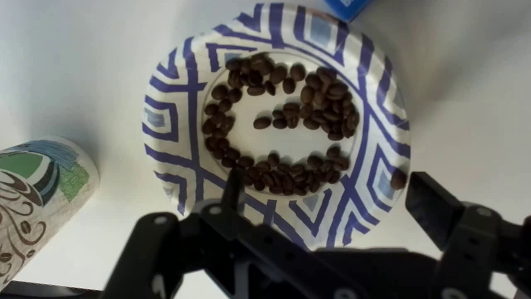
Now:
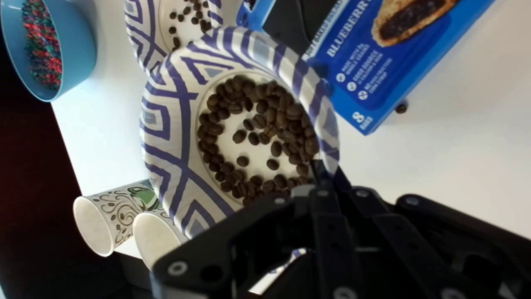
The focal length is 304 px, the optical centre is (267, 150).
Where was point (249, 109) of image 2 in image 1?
moved
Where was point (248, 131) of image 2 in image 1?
moved
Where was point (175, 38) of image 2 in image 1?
out of view
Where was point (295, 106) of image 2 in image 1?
moved
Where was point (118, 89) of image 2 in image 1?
out of view
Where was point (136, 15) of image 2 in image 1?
out of view
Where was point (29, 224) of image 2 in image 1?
out of view
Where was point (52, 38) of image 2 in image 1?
out of view
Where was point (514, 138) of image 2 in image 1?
out of view
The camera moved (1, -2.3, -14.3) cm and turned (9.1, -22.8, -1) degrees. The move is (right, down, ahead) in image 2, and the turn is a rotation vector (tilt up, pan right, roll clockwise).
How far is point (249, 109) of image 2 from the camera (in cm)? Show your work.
In image 1: it moved, so can't triangulate
Depth ≈ 19.5 cm
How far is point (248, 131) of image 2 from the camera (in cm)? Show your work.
In image 1: it moved, so can't triangulate
Depth ≈ 20.3 cm
